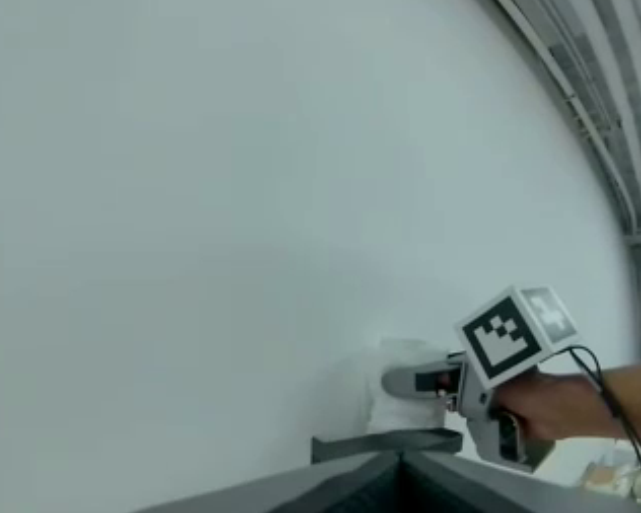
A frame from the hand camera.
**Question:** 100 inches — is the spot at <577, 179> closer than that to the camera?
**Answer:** Yep

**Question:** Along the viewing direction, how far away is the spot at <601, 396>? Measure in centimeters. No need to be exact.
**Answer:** About 16 centimeters

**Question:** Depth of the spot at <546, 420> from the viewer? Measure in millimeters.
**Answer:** About 194 millimeters

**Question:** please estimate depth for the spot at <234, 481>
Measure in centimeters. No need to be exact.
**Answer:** About 25 centimeters

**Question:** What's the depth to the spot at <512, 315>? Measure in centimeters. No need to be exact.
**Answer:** About 20 centimeters

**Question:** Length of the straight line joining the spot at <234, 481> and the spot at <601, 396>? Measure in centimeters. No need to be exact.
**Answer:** About 34 centimeters

